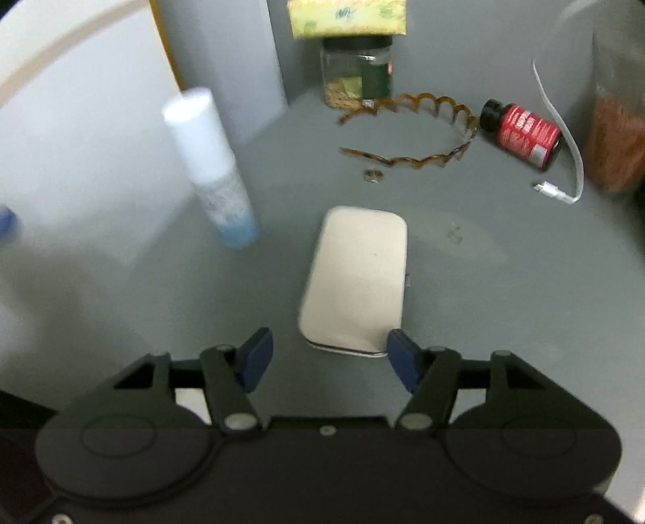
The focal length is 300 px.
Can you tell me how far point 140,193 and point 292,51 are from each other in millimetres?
330

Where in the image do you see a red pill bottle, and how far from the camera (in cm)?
[522,133], 25.6 cm

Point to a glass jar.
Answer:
(357, 71)

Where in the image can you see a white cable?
(578, 166)

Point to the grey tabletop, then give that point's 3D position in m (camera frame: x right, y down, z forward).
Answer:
(504, 290), at (0.139, 0.024, 0.205)

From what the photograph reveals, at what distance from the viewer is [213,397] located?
0.205 ft

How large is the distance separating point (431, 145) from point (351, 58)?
0.146 m

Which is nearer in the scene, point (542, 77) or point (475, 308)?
point (475, 308)

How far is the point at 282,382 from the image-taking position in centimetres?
18.5

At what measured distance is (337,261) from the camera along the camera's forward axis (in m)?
0.222

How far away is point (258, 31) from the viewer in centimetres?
37.4

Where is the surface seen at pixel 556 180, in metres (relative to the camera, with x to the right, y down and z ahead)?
(0.270, -0.093, 0.269)

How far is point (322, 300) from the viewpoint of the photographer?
20.8 centimetres

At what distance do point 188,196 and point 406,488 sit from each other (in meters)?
0.495

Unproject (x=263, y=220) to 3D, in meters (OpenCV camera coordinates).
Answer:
(-0.058, -0.035, 0.264)

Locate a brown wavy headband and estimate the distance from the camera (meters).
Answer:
(415, 129), 0.327 meters

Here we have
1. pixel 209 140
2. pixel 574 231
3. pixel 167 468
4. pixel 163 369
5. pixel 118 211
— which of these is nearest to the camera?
pixel 167 468

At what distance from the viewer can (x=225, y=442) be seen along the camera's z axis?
47 mm

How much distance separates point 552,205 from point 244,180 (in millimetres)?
332

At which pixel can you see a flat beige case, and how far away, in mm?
[357, 278], 213 mm

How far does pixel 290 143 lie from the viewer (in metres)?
0.329

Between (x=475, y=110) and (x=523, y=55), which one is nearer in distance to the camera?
(x=523, y=55)

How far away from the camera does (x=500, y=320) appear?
0.193m
